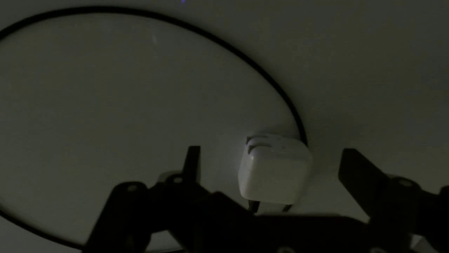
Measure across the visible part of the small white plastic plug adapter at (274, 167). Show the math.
Actual span ≈ 5.4 cm
Endpoints: (266, 203), (283, 135)
Span in pixels = √((283 − 266)² + (203 − 135)²) = 70 px
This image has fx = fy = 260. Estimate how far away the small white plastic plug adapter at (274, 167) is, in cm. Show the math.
Distance from the camera = focal length × actual span ÷ span in pixels = 260 × 5.4 ÷ 70 = 20.1 cm
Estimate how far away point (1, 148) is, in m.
0.195
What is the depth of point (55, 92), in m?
0.178
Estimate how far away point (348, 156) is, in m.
0.151
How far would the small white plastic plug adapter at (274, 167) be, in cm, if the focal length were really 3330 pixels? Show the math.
Distance from the camera = focal length × actual span ÷ span in pixels = 3330 × 5.4 ÷ 70 = 256.9 cm
